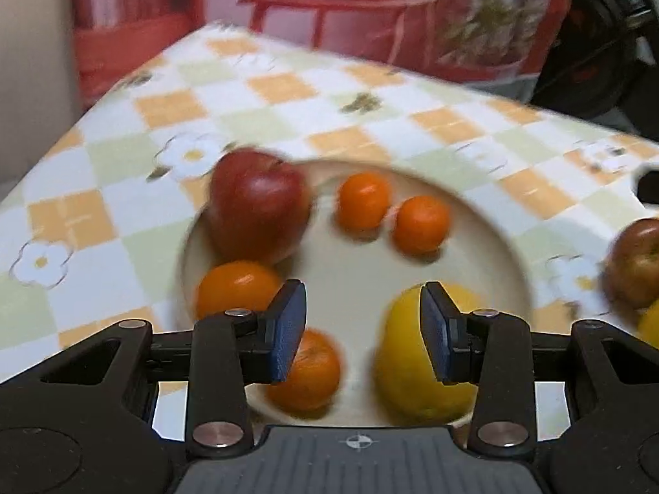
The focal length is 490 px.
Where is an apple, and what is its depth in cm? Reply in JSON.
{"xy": [260, 197], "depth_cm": 23.8}
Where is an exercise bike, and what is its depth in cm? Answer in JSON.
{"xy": [594, 72], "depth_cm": 133.6}
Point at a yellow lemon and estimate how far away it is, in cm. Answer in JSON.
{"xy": [403, 375], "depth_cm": 19.4}
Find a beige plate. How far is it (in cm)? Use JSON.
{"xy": [354, 279], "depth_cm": 28.1}
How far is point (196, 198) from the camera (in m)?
0.32
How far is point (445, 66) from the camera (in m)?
1.16
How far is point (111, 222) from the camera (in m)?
0.28
